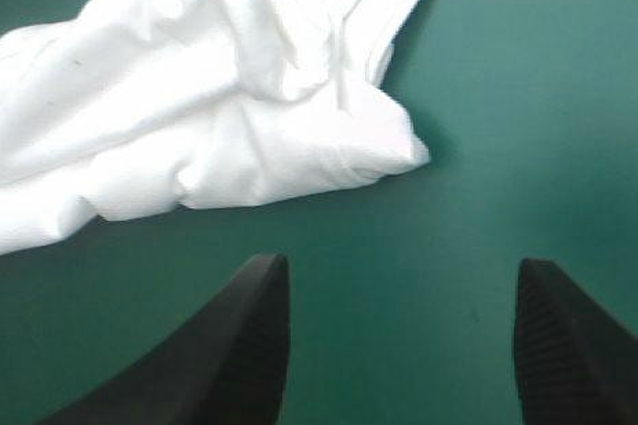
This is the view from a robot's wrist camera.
Along the approach direction, how far must the gripper still advance to reach the T-shirt @ 204,91? -> About 19.2 cm, forward only.
Right or left: which way to slide the gripper toward the T-shirt @ 204,91? -> Pretty sure it's left.
